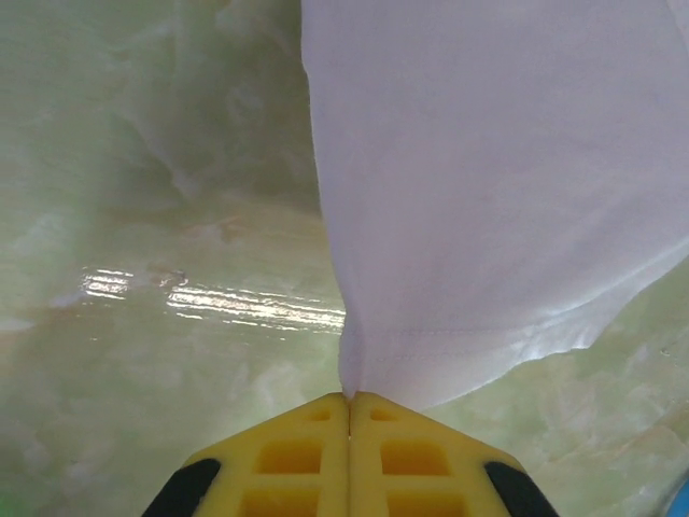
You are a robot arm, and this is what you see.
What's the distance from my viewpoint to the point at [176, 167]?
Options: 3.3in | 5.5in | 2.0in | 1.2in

5.5in

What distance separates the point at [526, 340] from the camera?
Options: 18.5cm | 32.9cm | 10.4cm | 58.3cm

18.5cm

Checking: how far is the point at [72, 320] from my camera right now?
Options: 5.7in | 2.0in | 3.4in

5.7in

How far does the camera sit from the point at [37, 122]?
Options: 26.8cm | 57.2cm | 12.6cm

12.6cm

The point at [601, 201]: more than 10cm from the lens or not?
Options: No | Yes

Yes

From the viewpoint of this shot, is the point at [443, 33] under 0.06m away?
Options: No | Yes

No

